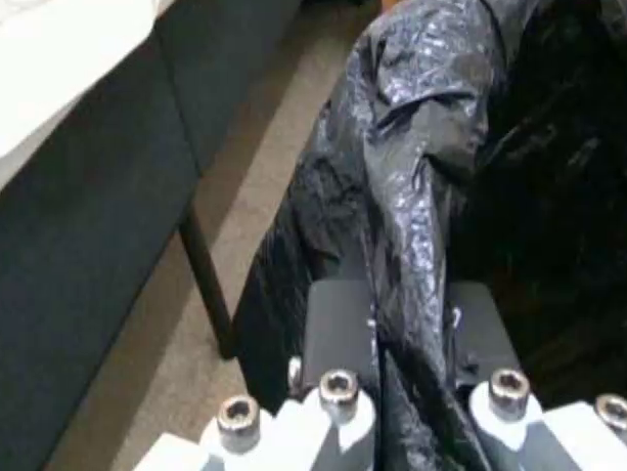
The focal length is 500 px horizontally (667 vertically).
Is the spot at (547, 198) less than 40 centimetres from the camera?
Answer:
Yes
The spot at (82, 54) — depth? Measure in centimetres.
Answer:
Approx. 30.0 centimetres
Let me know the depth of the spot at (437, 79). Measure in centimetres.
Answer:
Approx. 11.3 centimetres
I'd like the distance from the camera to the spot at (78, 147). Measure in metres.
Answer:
Approx. 0.355 metres
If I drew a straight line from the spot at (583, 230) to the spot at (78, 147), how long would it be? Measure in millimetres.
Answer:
Approx. 317 millimetres
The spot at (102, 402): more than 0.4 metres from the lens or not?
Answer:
Yes
